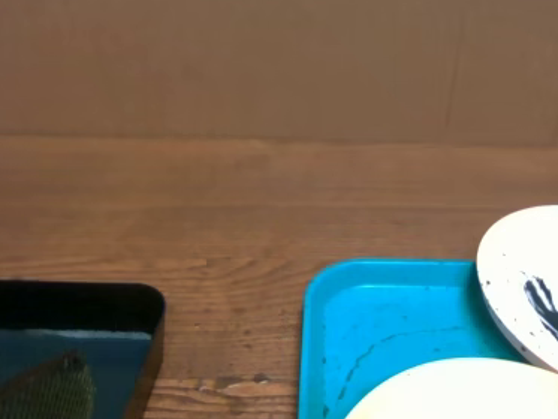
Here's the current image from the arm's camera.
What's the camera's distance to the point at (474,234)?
42.8 cm
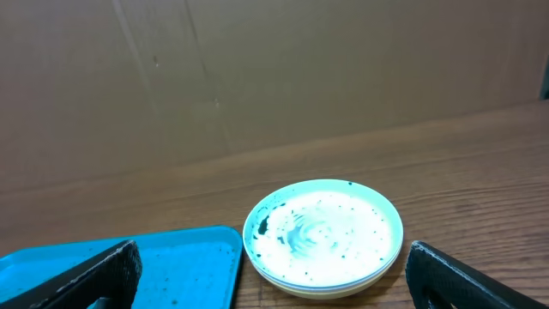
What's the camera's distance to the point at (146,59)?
56.9 cm
